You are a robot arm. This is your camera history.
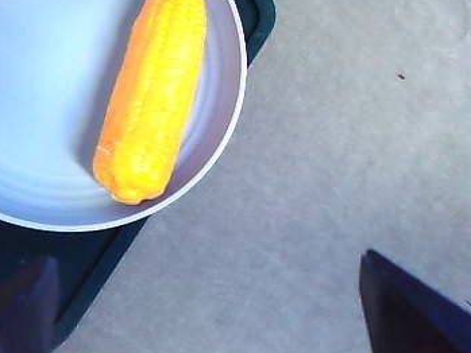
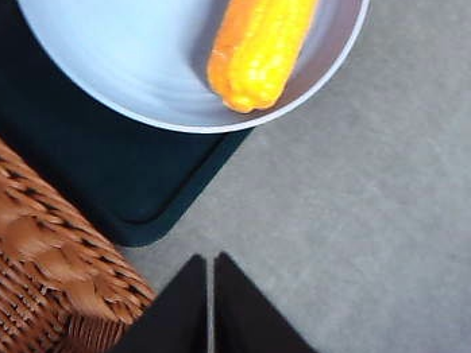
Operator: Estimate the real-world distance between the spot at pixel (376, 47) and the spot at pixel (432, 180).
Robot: 90 millimeters
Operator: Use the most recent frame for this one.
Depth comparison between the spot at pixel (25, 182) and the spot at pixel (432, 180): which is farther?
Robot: The spot at pixel (432, 180)
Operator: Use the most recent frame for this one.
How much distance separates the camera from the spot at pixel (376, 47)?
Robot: 383 millimeters
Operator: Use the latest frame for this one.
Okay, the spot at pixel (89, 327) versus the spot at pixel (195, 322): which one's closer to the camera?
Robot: The spot at pixel (195, 322)
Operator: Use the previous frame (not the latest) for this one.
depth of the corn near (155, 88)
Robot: 331 millimeters
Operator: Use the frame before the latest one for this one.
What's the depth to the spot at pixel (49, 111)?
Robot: 350 millimeters
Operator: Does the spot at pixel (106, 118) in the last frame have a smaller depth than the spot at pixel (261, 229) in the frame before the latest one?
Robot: Yes
